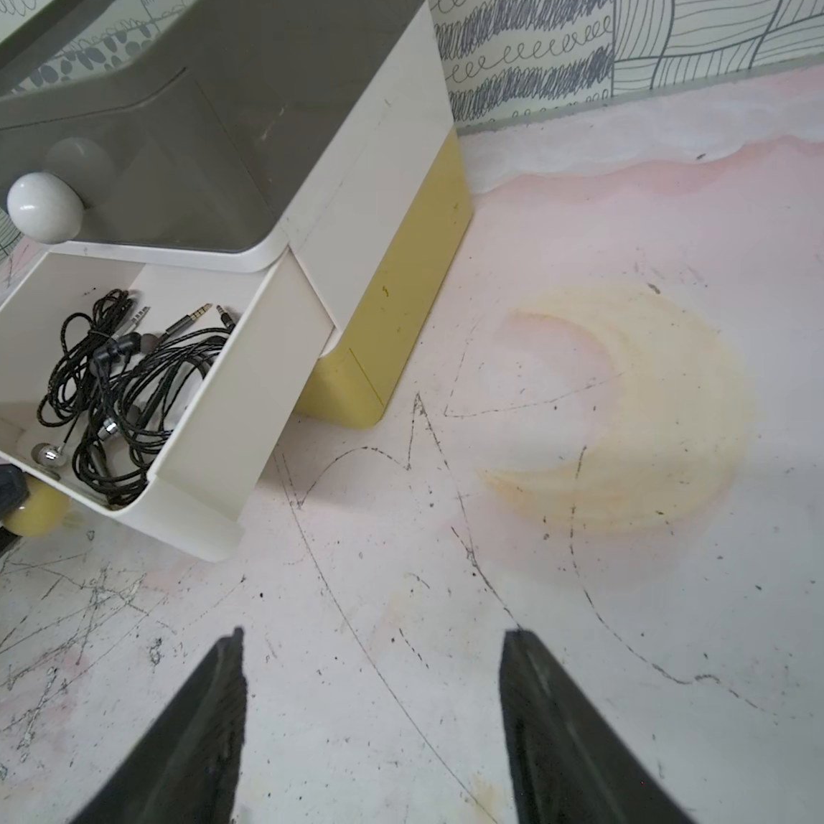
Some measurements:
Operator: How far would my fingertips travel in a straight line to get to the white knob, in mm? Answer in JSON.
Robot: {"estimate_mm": 218}
